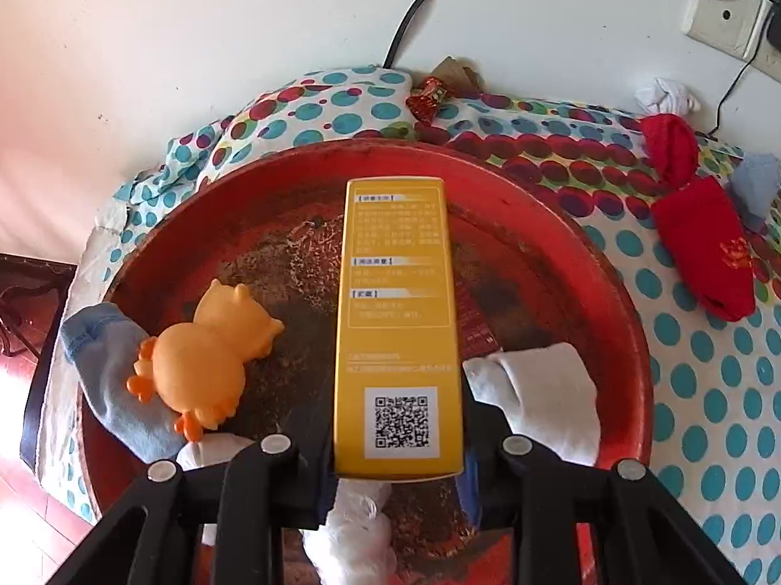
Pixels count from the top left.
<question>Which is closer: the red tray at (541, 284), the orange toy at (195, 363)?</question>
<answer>the orange toy</answer>
